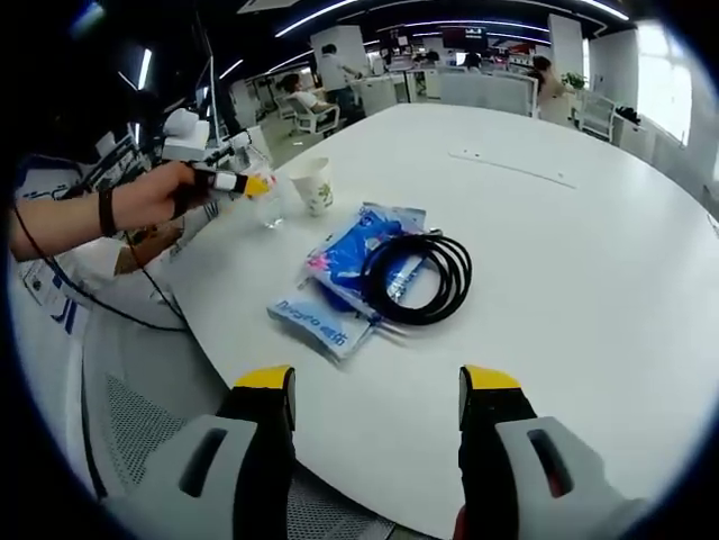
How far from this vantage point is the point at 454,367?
19.0 cm

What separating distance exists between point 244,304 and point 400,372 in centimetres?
22.4

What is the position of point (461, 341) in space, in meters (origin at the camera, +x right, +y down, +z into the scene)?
(0.087, 0.074, 0.205)

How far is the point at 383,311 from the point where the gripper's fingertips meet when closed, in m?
0.094

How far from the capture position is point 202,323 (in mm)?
280

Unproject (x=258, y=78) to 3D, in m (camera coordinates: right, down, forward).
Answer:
(-2.507, -4.204, 3.719)

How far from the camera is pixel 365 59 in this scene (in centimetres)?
315.6

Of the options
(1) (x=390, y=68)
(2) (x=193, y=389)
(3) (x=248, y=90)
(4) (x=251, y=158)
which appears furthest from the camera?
(3) (x=248, y=90)

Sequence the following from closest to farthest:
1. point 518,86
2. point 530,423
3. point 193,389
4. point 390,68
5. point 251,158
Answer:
1. point 530,423
2. point 193,389
3. point 251,158
4. point 518,86
5. point 390,68

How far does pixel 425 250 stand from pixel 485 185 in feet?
0.695

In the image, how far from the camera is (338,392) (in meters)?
0.195

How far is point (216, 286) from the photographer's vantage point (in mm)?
328

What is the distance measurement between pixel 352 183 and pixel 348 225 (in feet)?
0.524

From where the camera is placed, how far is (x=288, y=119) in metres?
3.851

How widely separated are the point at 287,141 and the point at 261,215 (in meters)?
4.120

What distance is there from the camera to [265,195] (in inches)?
13.53

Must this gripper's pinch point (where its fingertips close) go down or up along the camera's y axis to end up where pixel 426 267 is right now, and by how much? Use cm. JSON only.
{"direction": "up", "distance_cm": 5.1}

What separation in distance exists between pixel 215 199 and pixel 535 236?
1.516ft

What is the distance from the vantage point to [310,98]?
2.031 meters

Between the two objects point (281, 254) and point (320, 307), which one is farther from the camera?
point (281, 254)

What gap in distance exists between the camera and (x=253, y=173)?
31.9cm

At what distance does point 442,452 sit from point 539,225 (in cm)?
31.5

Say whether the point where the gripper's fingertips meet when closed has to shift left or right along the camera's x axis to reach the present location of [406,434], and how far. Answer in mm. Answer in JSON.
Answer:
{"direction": "right", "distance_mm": 19}

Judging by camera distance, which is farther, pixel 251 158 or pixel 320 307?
pixel 251 158

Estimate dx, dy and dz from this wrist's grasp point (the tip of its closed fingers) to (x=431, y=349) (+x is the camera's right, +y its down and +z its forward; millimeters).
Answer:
(47, 25, 79)

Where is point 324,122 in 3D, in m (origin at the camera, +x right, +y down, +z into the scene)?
(-0.498, -1.554, 2.251)

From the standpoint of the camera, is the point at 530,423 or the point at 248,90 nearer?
the point at 530,423
